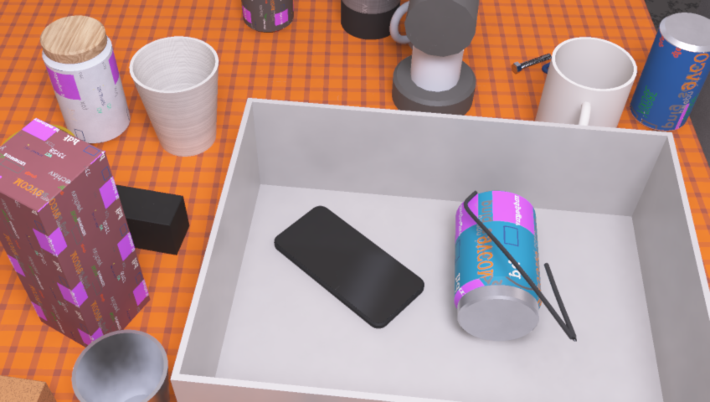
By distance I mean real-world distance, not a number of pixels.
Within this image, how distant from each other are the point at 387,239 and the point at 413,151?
92 millimetres

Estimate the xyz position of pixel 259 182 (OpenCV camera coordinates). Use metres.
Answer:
(-0.101, -0.019, 0.845)

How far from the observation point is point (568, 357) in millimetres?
720

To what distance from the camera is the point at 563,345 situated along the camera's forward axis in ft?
2.386

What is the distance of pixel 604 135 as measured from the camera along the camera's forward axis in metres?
0.749

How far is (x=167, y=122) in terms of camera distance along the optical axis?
2.720 feet

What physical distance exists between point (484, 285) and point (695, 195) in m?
0.314

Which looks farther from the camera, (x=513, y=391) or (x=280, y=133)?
(x=280, y=133)

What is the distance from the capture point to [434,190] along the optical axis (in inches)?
32.64

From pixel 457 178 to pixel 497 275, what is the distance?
15.6 cm

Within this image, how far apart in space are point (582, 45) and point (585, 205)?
17.4cm

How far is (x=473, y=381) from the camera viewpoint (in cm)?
70.1

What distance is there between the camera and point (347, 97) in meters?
0.945

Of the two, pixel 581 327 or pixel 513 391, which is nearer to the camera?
pixel 513 391

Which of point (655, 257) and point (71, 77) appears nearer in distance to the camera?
point (655, 257)

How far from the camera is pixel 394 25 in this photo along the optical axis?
0.952 meters

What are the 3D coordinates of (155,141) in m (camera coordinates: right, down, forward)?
(-0.222, -0.066, 0.890)
